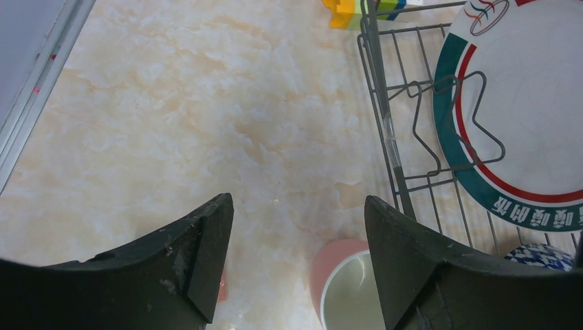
### To close the horizontal gap between the pink mug at <343, 284> and the gripper by moving only the pink mug at <343, 284>, should it be shifted left or right?
left

### Is there more horizontal room between the green-rimmed plate at <515, 38> and the left edge of the photo than between it and the right edge?
yes

